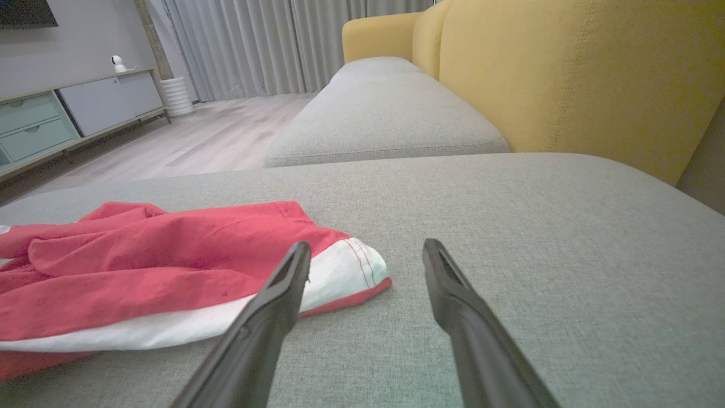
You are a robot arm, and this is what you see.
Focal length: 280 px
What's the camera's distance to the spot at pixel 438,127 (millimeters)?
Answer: 603 millimeters.
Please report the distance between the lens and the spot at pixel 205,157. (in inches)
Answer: 67 inches.
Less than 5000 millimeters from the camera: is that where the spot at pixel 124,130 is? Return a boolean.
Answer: True
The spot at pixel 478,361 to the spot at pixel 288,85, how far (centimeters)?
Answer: 397 centimeters.
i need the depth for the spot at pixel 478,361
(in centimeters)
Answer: 6 centimeters.
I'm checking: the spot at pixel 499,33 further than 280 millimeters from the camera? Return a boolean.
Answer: True
